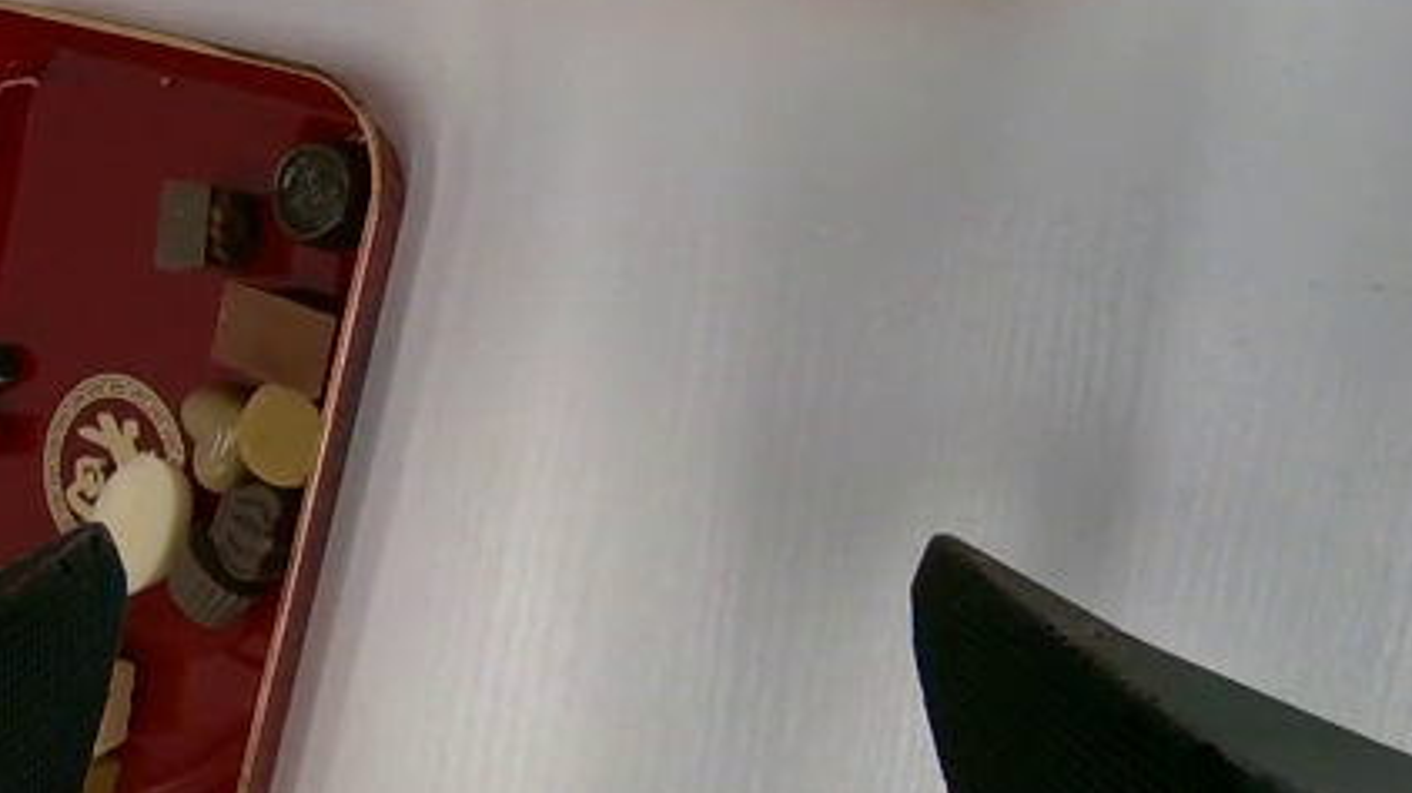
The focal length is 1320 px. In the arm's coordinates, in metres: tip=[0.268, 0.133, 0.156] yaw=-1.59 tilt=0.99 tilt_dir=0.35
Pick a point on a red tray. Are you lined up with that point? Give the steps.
Red tray: at (58, 122)
Where the gripper would land if lowered vertically: (850, 509)
Offset right in the image ≈ -0.228 m
Offset up in the image ≈ 0.105 m
Image right, in the arm's axes = (cos(yaw), sin(yaw)) = (cos(-1.59), sin(-1.59)) = (-0.019, -1.000)
Image up, in the arm's axes = (-sin(yaw), cos(yaw)) = (1.000, -0.019)
Move = offset right × image right + offset up × image up = -0.228 × (-0.019, -1.000) + 0.105 × (1.000, -0.019) = (0.109, 0.226) m
Goal = tip + move = (0.268, 0.133) + (0.109, 0.226) = (0.377, 0.359) m
Distance to move = √(0.109² + 0.226²) = 0.251 m
Lined up (within 0.02 m)? 0.251 ≥ 0.02, so no
